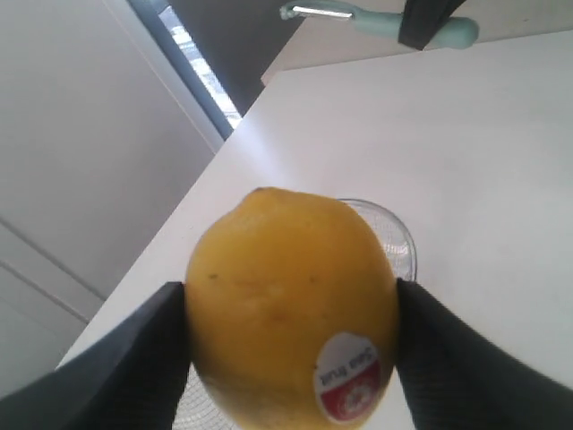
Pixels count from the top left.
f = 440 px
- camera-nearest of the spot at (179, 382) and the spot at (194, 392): the spot at (179, 382)
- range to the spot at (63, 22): 0.945 m
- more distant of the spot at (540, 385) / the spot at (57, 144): the spot at (57, 144)
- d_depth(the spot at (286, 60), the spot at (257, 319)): 0.962 m
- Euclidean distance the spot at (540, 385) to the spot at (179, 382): 0.079 m
